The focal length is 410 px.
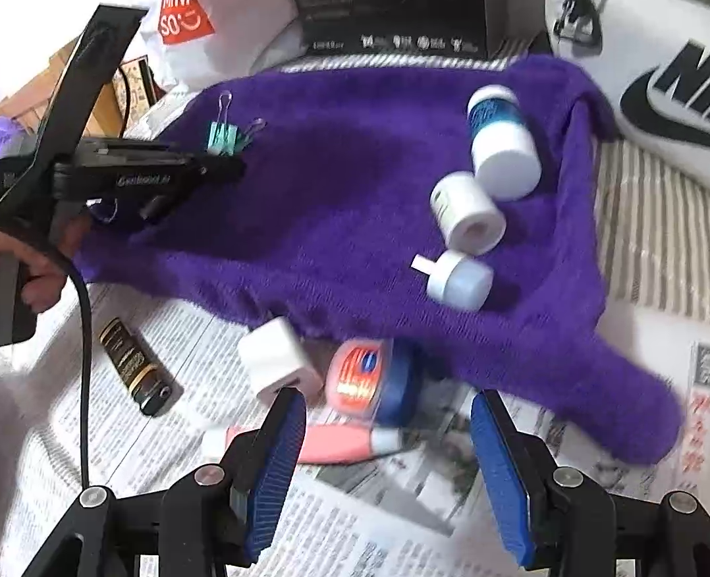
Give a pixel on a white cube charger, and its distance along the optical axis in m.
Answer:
(279, 361), 0.163 m

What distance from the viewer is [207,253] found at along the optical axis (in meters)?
0.247

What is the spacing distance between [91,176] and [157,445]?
0.140 m

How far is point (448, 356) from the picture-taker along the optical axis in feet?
0.498

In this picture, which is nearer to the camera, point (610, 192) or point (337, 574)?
point (337, 574)

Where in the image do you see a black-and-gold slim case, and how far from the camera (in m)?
(139, 367), 0.199 m

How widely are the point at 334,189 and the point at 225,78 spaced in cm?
29.7

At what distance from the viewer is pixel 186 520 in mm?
62

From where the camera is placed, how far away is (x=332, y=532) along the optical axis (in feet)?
0.456

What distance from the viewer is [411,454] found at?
15.2 cm

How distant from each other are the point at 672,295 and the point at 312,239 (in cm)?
19.8

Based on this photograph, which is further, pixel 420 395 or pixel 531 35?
pixel 531 35

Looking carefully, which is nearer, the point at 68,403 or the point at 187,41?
the point at 68,403

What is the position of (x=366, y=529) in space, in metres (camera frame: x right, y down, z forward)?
(0.003, 0.093, 0.137)

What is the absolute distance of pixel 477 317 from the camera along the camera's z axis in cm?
13.8

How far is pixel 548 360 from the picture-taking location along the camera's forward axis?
5.02 inches

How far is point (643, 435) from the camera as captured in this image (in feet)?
0.371

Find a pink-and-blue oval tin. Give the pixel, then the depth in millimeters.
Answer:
(375, 384), 153 millimeters

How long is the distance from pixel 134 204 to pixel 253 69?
0.239 meters

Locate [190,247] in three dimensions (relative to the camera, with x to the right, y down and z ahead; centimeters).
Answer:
(-11.0, -2.7, 25.5)

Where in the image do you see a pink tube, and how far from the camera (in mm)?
[342,443], 150 mm
